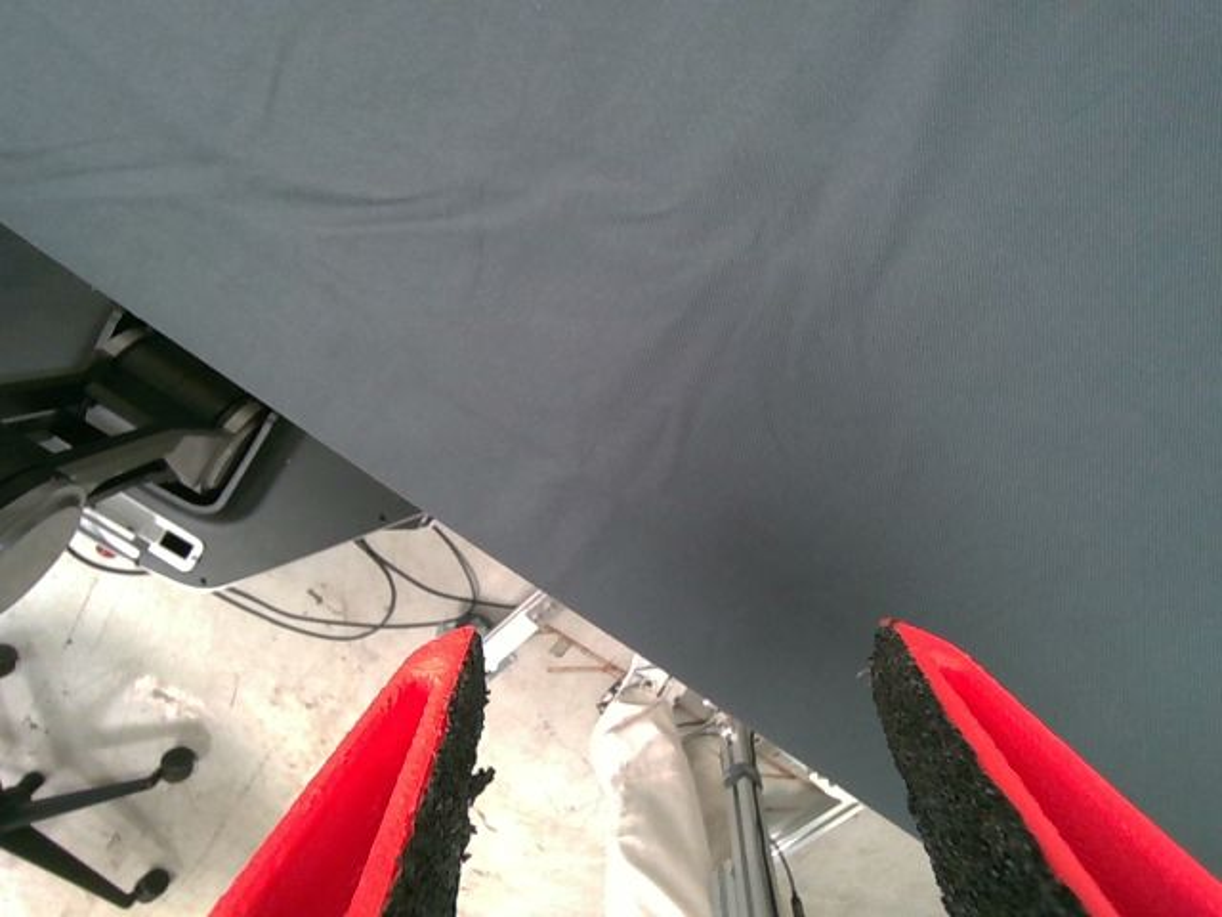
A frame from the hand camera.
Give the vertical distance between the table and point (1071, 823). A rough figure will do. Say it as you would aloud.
twenty centimetres

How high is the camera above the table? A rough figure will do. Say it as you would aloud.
twenty-four centimetres

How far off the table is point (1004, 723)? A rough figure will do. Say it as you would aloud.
eighteen centimetres

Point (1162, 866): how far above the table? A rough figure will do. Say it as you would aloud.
twenty centimetres

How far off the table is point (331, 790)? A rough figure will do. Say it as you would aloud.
twenty centimetres

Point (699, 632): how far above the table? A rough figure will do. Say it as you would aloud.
zero centimetres

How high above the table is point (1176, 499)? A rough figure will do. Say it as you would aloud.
zero centimetres

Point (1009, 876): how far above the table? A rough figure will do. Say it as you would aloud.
twenty centimetres

